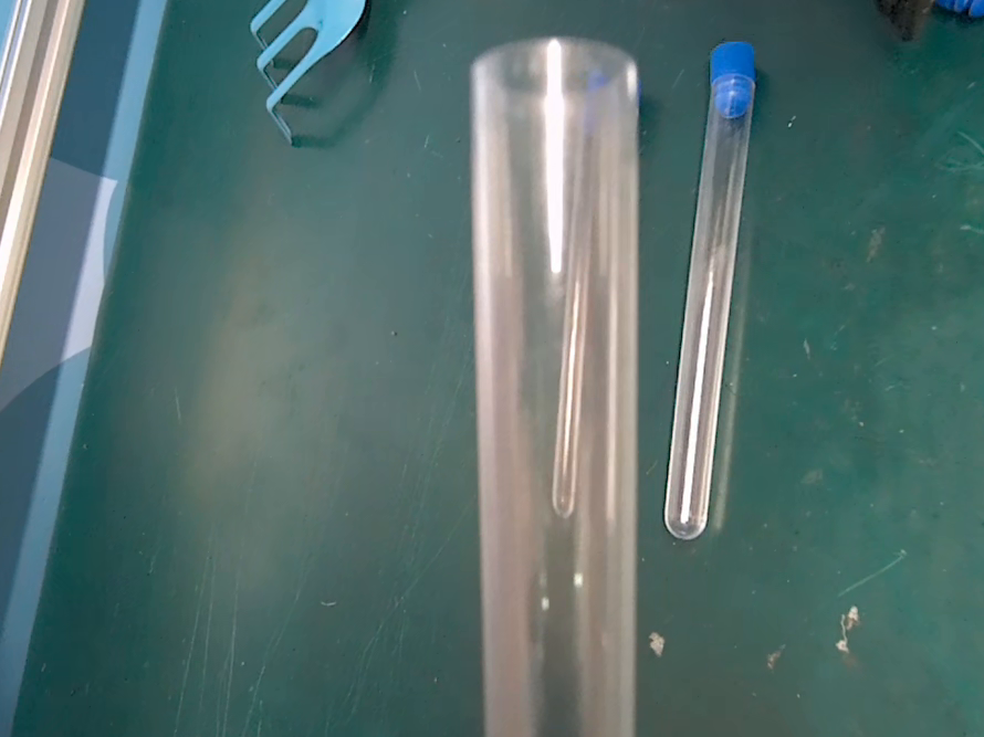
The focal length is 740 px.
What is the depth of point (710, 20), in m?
0.277
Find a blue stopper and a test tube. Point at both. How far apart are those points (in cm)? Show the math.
Blue stopper: at (732, 64), depth ≈ 25.4 cm
Test tube: at (724, 157), depth ≈ 25.9 cm
Difference across the image ≈ 2.8 cm
Depth difference = 25.9 − 25.4 = 0.5 cm
Distance = √(difference across the image² + depth difference²) = √(2.8² + 0.5²) = 2.8 cm
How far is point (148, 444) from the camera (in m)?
0.433
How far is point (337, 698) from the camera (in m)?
0.311
